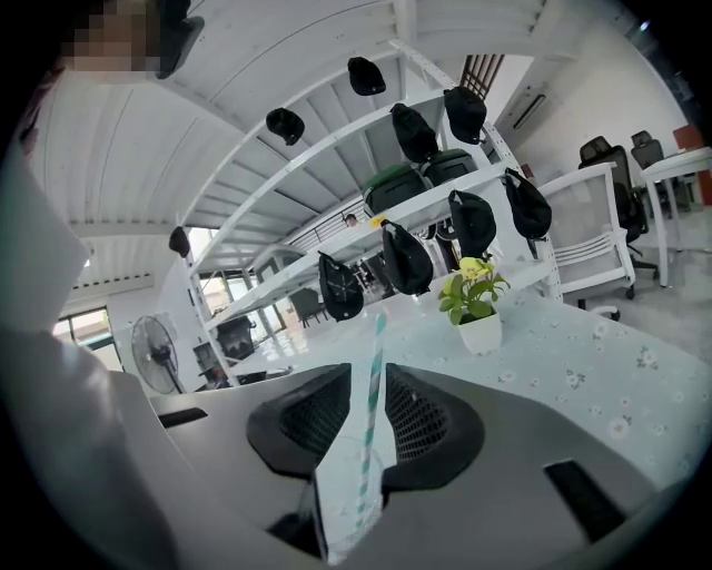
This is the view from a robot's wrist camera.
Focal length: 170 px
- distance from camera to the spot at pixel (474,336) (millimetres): 239
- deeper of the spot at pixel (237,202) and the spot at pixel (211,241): spot at pixel (237,202)
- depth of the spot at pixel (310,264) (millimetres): 670
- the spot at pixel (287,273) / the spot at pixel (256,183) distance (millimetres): 950
